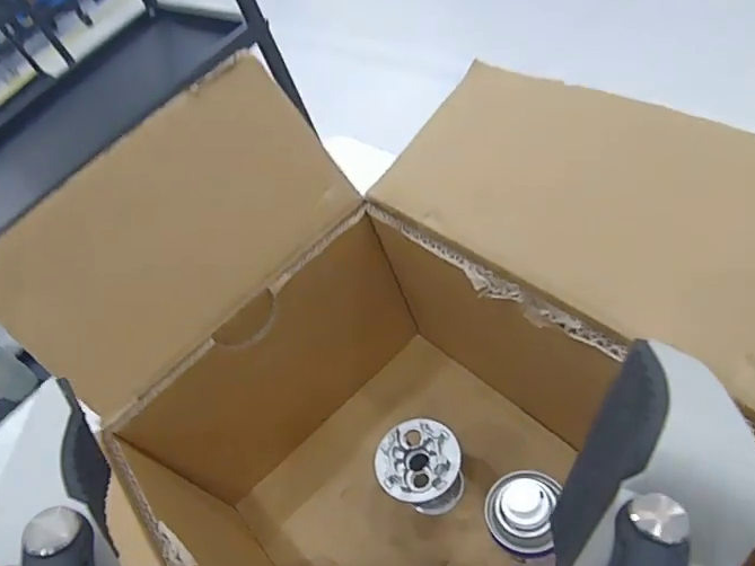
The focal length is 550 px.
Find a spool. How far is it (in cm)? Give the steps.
Location: (414, 461)
Edge pixels: (418, 418), (418, 509)
Size in the image = 509 − 418 = 91 px
Actual size ≈ 5.8 cm
Distance from the camera = focal length × actual size / size in the image = 550 × 5.8 / 91 = 35.1 cm
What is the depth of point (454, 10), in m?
1.939
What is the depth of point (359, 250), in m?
0.400
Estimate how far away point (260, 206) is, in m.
0.358
